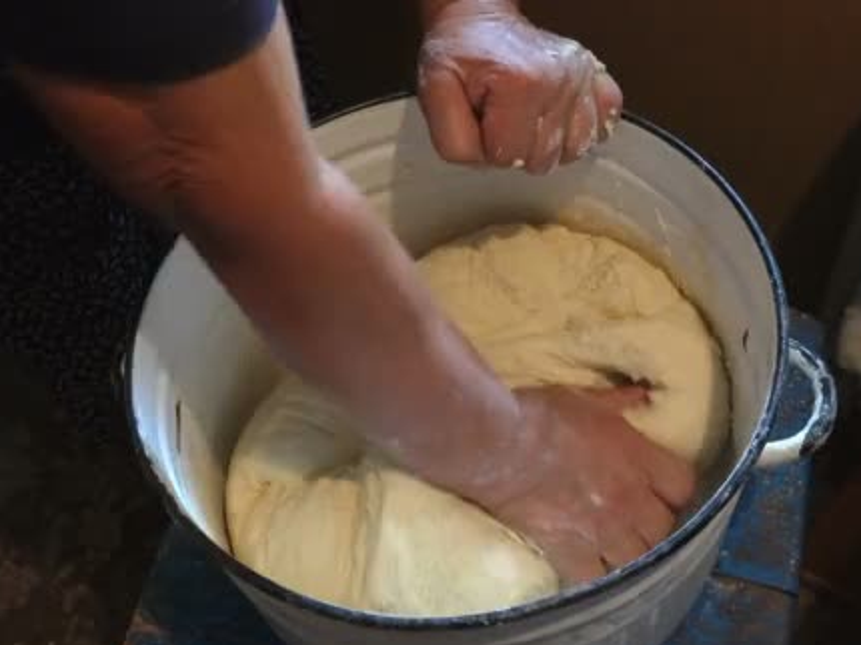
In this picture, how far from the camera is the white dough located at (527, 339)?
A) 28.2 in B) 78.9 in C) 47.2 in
C
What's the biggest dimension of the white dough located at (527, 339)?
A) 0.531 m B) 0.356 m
B
